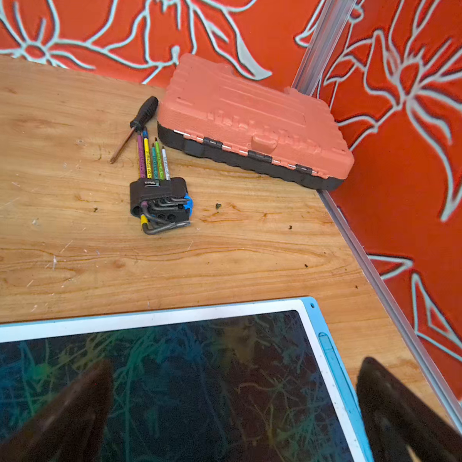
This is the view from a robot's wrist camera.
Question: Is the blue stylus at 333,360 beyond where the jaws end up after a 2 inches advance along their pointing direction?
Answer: Yes

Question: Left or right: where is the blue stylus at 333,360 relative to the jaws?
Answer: Right

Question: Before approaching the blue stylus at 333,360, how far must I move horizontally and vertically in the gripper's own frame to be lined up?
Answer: 3.1 inches to the right / 3.9 inches down

